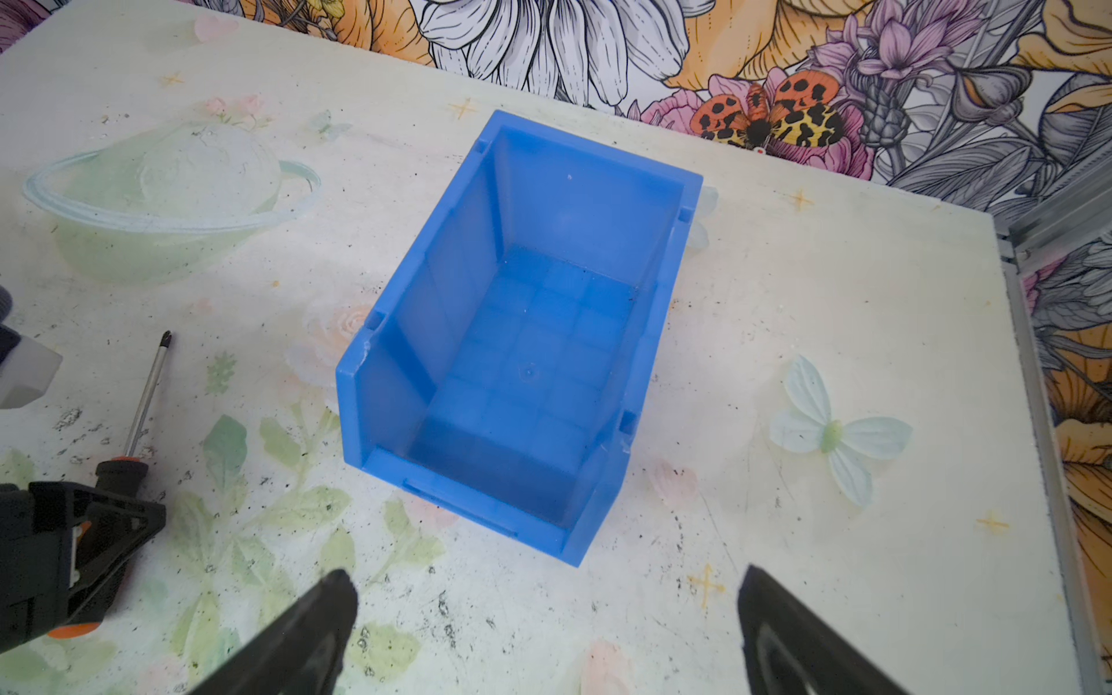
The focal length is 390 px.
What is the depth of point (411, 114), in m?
0.432
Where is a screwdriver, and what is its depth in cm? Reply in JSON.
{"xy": [121, 474], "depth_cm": 26.2}
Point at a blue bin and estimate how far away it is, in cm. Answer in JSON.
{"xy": [496, 368], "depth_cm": 32.0}
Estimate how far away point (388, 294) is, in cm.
21.6
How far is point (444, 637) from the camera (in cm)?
25.4
